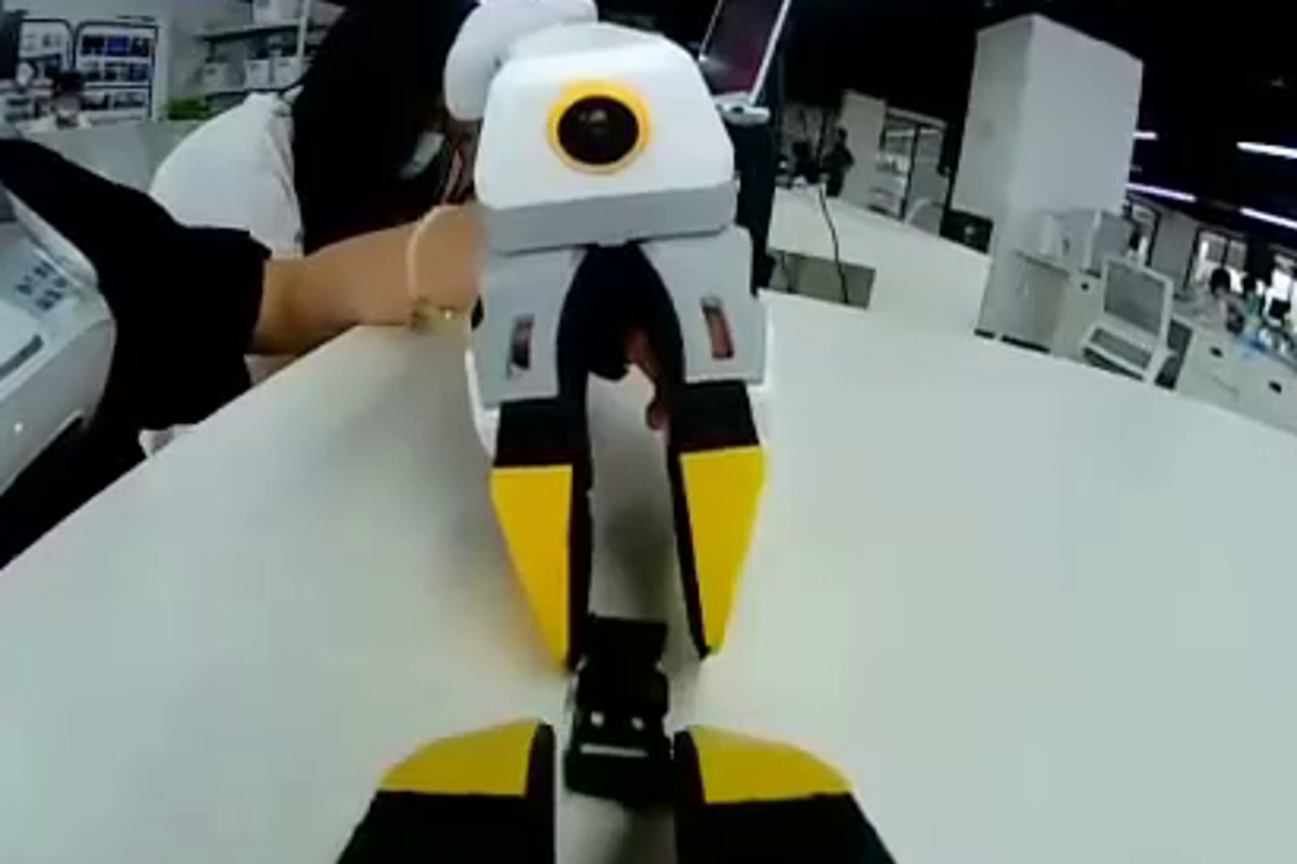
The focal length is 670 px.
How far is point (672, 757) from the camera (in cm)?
12.4
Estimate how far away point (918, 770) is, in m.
0.140
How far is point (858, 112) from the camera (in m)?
4.894
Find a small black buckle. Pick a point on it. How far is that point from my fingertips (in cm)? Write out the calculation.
Where the fingertips would meet: at (677, 713), depth ≈ 12.8 cm
Small black buckle: at (618, 748), depth ≈ 12.9 cm
Forward = object depth - fingertip depth = 12.9 - 12.8 = 0.1 cm
Right of the fingertips ≈ -1.2 cm
Down from the fingertips ≈ 0.9 cm
Distance = √(forward² + right² + down²) = √(0.1² + (-1.2)² + 0.9²) = 1.5 cm
